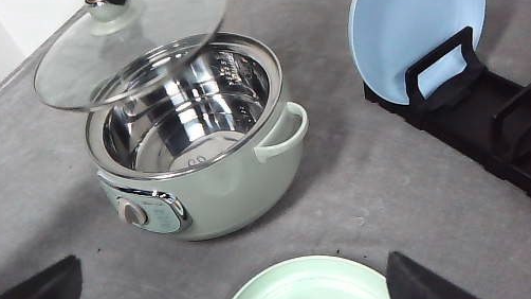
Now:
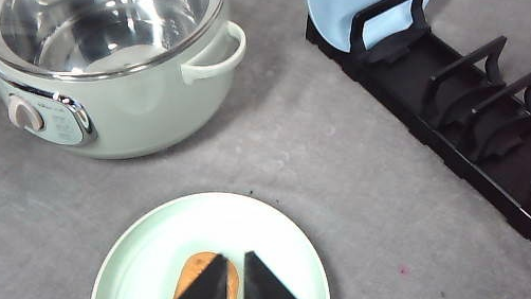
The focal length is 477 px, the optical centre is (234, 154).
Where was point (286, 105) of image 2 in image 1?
[357, 164]
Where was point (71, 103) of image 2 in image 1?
[167, 197]
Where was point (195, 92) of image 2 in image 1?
[270, 168]
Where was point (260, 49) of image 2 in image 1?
[324, 116]
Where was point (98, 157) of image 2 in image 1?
[195, 239]
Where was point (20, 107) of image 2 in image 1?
[127, 207]
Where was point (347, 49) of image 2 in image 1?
[406, 102]
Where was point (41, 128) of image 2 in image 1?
[146, 222]
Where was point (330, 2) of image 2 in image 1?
[381, 63]
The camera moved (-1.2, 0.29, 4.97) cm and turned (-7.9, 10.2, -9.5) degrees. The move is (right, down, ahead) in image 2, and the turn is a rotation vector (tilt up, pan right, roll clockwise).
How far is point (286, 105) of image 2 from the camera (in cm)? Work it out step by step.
In image 1: (357, 164)
Lens distortion: small
Corrected for the turn = (357, 164) rotated by (7.9, -10.2, 9.5) degrees = (272, 112)
Shift in x = 272 - 286 = -14 px
Pixels from centre = 272 - 234 = 38 px
Depth = (focal length * move right - pixels from centre * move ahead) / shift = (477 * (-1.2) - 38 * 4.97) / (-14) = (-572.4 - 188.86) / (-14) = -761.26 / (-14) = 54.4 cm
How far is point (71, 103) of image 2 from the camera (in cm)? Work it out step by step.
In image 1: (167, 197)
Lens distortion: small
Corrected for the turn = (167, 197) rotated by (7.9, -10.2, 9.5) degrees = (77, 112)
Shift in y = 112 - 103 = 9 px, too small to triangulate
Depth ~ 41.9 cm
